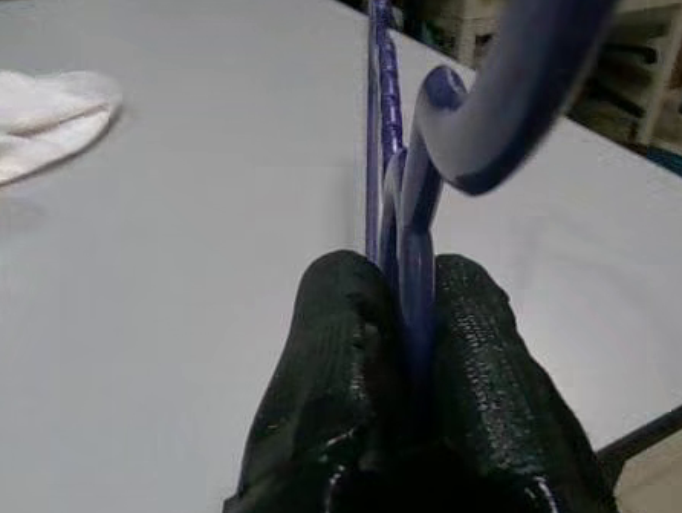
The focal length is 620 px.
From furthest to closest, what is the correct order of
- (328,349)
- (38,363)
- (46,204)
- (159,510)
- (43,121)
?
(43,121) > (46,204) > (38,363) > (159,510) > (328,349)

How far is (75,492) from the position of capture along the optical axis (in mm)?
185

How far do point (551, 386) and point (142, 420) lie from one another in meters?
0.17

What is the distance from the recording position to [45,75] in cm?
46.4

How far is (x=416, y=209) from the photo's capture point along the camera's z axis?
0.07 metres

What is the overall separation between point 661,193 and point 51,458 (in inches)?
12.45

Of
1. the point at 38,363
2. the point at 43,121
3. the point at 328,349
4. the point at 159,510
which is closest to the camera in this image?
the point at 328,349

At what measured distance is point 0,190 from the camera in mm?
333

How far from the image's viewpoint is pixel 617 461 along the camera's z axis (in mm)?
210

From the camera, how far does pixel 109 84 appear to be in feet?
1.38

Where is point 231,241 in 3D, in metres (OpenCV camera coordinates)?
(-0.051, -0.007, 0.291)

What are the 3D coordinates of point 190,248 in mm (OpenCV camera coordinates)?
(-69, -3, 287)

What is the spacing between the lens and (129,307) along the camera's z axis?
0.25 m

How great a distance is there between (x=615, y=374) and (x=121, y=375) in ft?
0.59

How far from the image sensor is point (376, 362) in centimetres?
6.5

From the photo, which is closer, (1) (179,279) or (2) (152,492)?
(2) (152,492)

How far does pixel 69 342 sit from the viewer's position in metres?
0.24

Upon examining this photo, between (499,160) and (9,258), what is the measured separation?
0.907ft

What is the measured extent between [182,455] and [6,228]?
0.17m

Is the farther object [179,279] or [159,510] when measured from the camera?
[179,279]

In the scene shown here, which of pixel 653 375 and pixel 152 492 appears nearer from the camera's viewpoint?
pixel 152 492

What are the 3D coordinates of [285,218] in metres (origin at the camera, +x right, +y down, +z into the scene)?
(-0.028, -0.018, 0.307)
